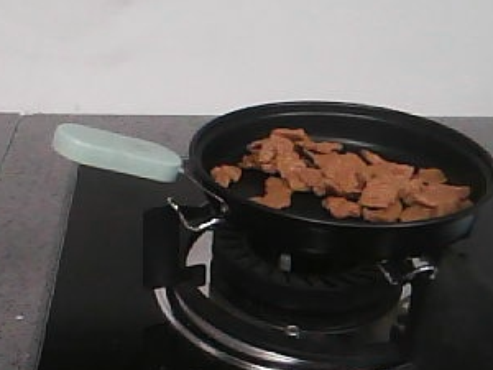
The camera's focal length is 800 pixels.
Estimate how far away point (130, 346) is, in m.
0.43
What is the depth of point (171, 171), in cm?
39.2
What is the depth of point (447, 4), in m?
0.69
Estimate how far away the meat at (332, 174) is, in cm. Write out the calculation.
Physical span ≈ 12.7 cm
Opposite edges: (241, 160), (468, 197)
Span in pixels = √((468 − 241)² + (197 − 160)²) = 230 px
Distance = focal length × physical span ÷ span in pixels = 800 × 12.7 ÷ 230 = 44.2 cm
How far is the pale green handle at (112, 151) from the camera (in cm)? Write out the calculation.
Physical span ≈ 6.4 cm
Opposite edges: (53, 137), (181, 168)
Span in pixels = √((181 − 53)² + (168 − 137)²) = 132 px
Distance = focal length × physical span ÷ span in pixels = 800 × 6.4 ÷ 132 = 38.8 cm
